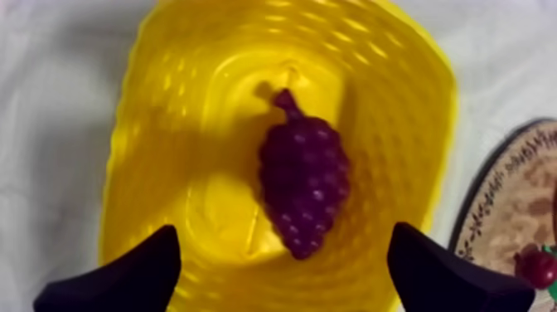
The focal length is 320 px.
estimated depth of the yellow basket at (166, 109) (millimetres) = 219
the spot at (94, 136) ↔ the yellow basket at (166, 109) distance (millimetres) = 100
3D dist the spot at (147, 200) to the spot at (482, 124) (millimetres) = 318
